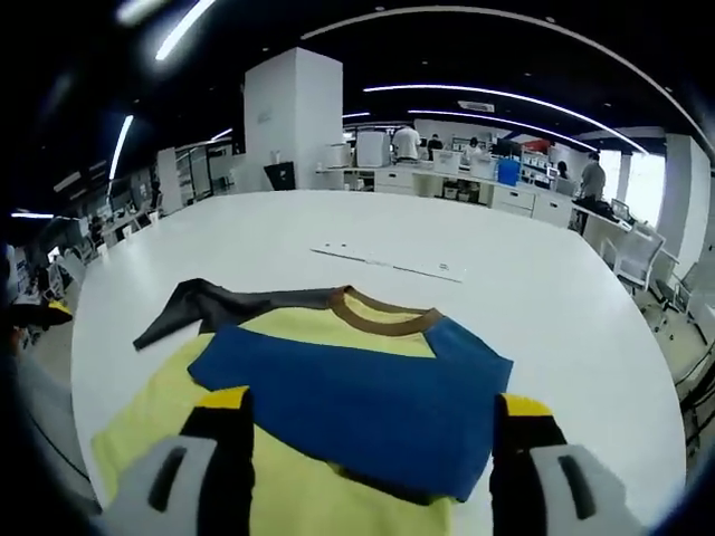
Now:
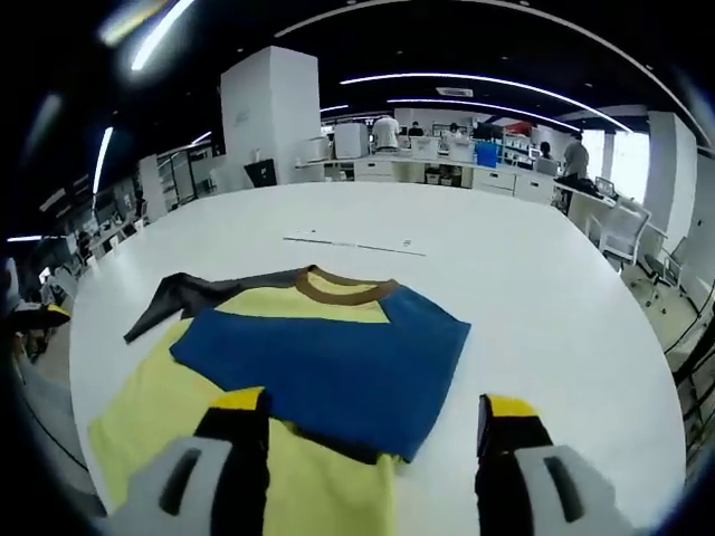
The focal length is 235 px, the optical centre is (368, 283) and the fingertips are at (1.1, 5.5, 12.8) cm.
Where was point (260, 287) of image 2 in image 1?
[293, 307]
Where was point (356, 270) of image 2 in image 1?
[392, 293]
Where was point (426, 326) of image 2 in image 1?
[471, 363]
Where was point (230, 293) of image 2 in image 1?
[258, 309]
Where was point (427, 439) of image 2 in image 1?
[480, 479]
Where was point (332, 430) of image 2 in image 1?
[375, 472]
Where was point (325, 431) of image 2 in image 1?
[369, 473]
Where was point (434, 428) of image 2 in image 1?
[485, 469]
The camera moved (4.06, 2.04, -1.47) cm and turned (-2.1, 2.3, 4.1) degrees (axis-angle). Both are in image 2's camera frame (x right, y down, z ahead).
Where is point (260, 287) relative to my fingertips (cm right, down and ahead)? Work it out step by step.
Same point in image 1: (293, 307)
Lens distortion: too large to triangulate
Depth by eye ≈ 29.6 cm
Right of the camera ≈ -14.7 cm
Down from the camera ≈ 0.5 cm
From the fingertips = (right, down, depth) − fingertips = (-14.7, 0.5, 29.6) − (1.1, 5.5, 12.8) = (-15.8, -5.0, 16.8) cm
If I closed now, would that point be between the fingertips? no
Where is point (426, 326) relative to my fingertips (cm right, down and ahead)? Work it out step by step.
Same point in image 1: (471, 363)
Lens distortion: too large to triangulate
Depth by eye ≈ 22.8 cm
Right of the camera = (x − centre x) × depth ÷ focal length = (426 − 368) × 22.8 ÷ 235 = 5.6 cm
Down from the camera = (y − centre y) × depth ÷ focal length = (326 − 283) × 22.8 ÷ 235 = 4.2 cm
From the fingertips = (right, down, depth) − fingertips = (5.6, 4.2, 22.8) − (1.1, 5.5, 12.8) = (4.5, -1.3, 10.0) cm
If I closed now, would that point be between the fingertips? no
